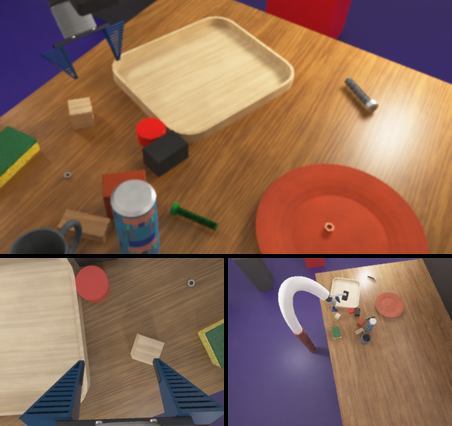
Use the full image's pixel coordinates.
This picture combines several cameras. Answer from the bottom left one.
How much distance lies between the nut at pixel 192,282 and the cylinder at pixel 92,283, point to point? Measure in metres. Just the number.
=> 0.152
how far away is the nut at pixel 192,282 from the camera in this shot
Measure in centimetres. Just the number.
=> 22.2
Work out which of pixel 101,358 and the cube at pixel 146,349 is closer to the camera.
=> cube at pixel 146,349
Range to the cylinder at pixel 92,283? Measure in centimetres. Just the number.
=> 20.8
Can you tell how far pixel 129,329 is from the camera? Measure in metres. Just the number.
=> 0.238
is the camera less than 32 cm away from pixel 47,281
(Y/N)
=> Y
